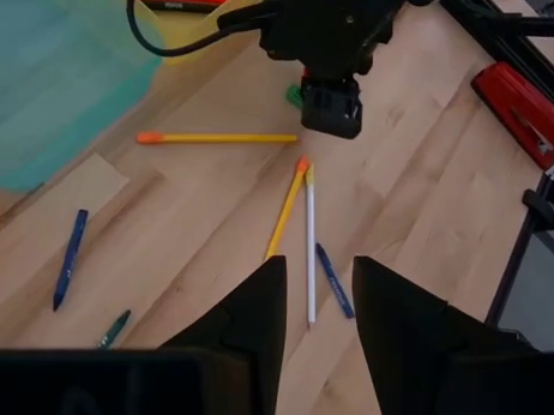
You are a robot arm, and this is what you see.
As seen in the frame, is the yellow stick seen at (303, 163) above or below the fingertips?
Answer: In the frame, the yellow stick seen at (303, 163) is above the fingertips.
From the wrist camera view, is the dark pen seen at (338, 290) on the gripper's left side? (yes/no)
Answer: no
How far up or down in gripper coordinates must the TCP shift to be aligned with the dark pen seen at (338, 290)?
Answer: The gripper's vertical error to the dark pen seen at (338, 290), expressed in its own frame, is 17.2 cm down.
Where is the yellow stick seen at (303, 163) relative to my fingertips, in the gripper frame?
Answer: You'd move 0.5 cm right, 4.7 cm down and 33.6 cm forward.
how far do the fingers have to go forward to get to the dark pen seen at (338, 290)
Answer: 27.0 cm from the fingertips.
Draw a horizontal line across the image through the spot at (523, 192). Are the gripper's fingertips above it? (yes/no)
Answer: No.
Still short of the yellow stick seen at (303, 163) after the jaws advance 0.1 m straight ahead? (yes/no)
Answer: yes
